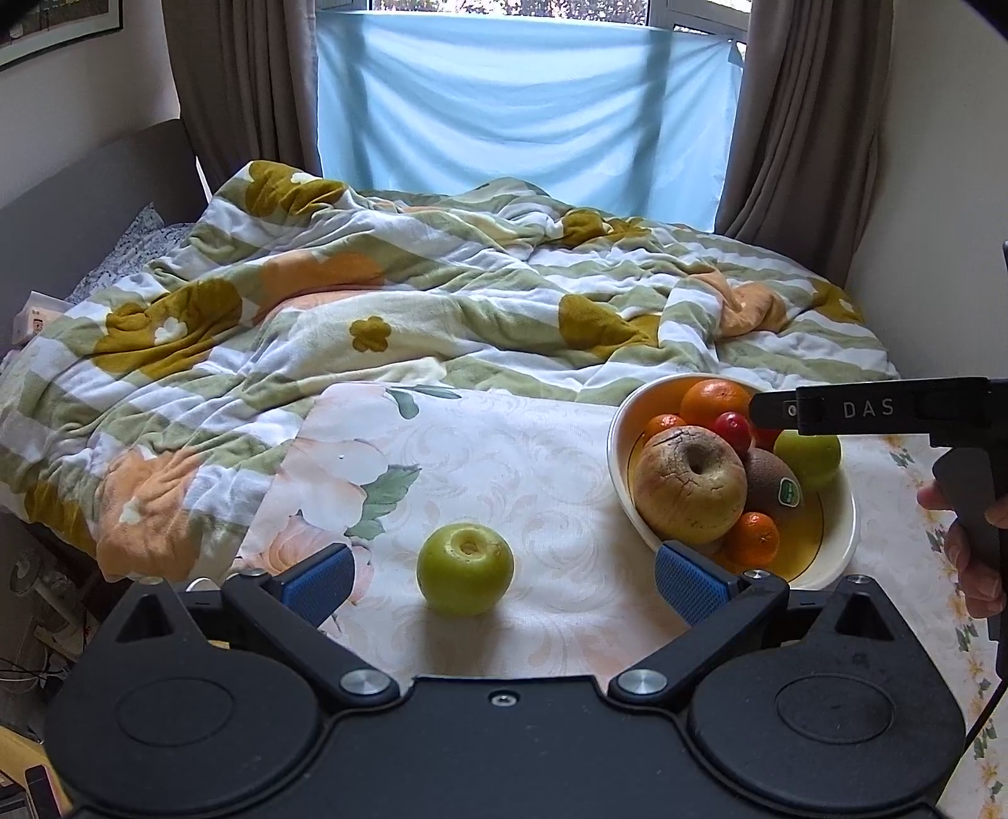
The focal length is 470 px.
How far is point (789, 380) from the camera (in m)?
0.72
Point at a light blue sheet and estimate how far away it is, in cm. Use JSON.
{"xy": [614, 118], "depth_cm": 115.1}
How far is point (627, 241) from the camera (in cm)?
98.7
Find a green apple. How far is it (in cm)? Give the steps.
Location: (463, 564)
Edges: (416, 569), (513, 569)
Apparent span = 513 - 416 = 97 px
True span ≈ 5.0 cm
Depth = focal length * true span / apparent span = 470 * 5.0 / 97 = 24.2 cm
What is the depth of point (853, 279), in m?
1.07
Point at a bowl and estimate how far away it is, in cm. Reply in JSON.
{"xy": [659, 396], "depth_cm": 34.8}
